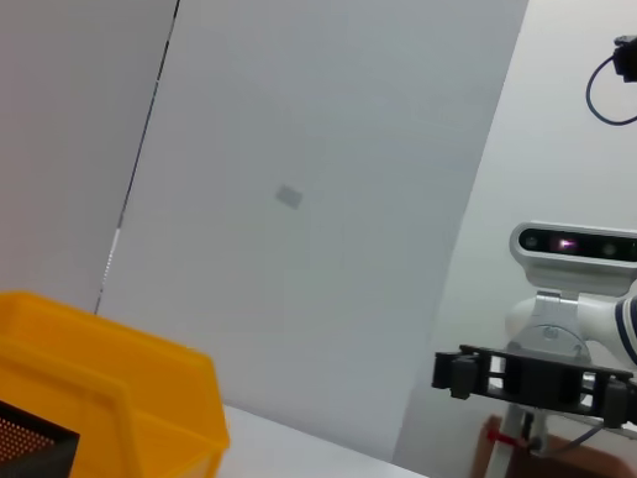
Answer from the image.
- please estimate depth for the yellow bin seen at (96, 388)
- About 0.455 metres
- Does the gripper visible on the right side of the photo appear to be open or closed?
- The gripper appears to be open, with its jaws spread apart.
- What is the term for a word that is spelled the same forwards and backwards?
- Such a word is called a palindrome.
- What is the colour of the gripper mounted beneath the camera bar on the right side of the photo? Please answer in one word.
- Black
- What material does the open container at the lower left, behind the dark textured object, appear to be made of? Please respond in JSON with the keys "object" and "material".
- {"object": "container", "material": "plastic"}
